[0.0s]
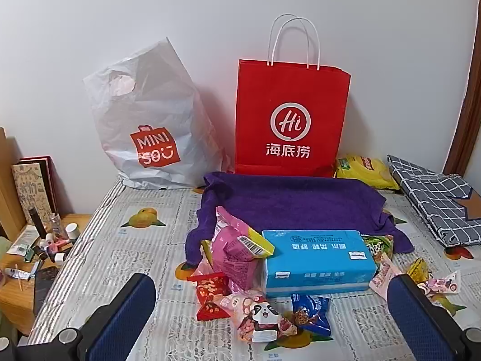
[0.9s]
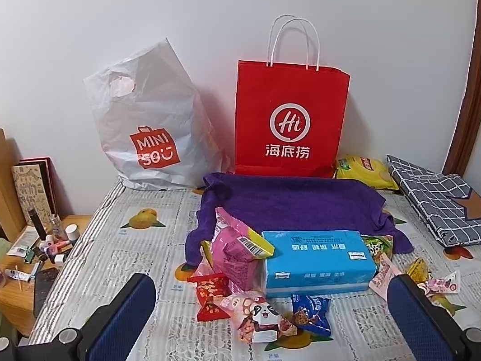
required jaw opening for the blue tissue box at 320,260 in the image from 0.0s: 9.3 centimetres.
